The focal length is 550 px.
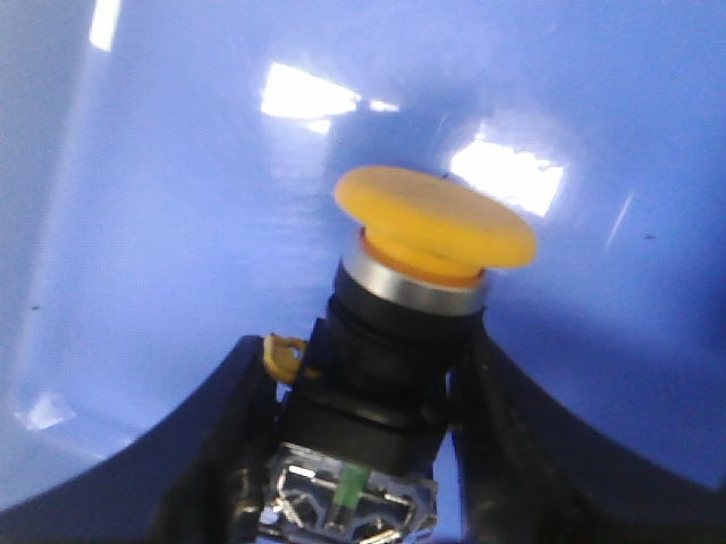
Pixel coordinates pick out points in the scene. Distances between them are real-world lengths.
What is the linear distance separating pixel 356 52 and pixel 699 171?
0.099 m

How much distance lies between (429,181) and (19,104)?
112 mm

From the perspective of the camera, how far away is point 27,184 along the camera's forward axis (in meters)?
0.161

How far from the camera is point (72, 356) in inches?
7.09

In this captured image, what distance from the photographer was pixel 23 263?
0.552 ft

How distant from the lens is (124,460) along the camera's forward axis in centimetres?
7.5

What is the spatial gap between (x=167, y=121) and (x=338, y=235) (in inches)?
2.34

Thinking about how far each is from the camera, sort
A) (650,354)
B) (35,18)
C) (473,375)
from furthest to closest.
1. (650,354)
2. (35,18)
3. (473,375)

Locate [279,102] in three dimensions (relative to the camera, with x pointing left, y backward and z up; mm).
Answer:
(24, -159, 41)

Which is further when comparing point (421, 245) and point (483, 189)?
point (483, 189)

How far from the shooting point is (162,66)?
15.9 centimetres

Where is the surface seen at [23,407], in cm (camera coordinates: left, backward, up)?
(11.1, -18.2, -5.2)

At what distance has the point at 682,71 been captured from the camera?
14.8cm

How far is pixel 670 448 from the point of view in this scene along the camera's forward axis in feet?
0.558

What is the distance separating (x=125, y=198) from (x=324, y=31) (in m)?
0.077

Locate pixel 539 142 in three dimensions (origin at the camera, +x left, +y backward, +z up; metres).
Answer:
(-0.049, -0.155, 0.029)

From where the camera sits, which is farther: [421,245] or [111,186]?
[111,186]

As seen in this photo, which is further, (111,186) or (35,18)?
(111,186)

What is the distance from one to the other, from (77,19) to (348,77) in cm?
7.5

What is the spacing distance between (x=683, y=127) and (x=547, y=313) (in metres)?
0.062

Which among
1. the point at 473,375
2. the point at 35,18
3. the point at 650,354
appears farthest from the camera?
the point at 650,354

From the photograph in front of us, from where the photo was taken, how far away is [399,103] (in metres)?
0.156

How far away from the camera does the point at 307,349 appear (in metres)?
0.115
